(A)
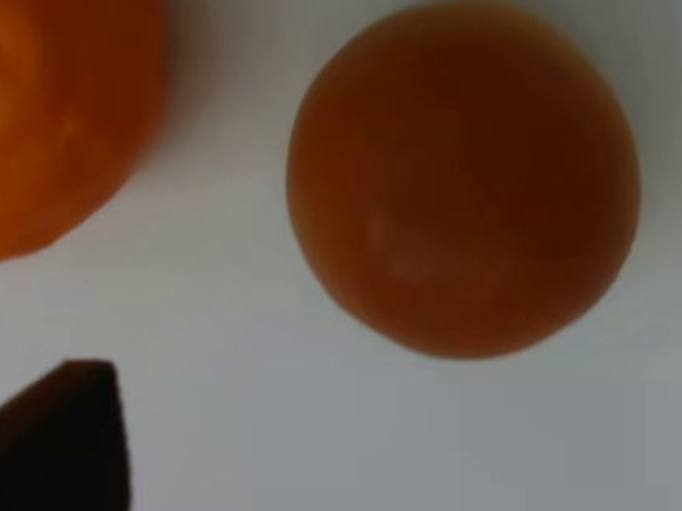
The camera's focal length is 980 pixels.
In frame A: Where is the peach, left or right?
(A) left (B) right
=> (B)
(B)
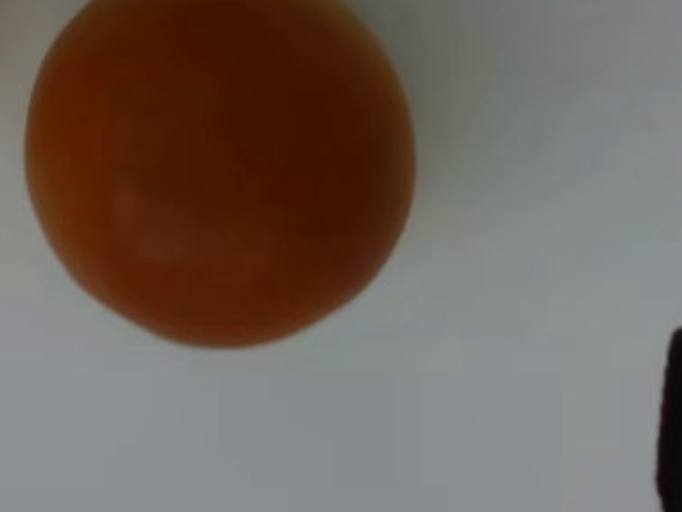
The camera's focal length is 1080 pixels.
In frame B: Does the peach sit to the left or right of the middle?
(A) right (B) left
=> (B)
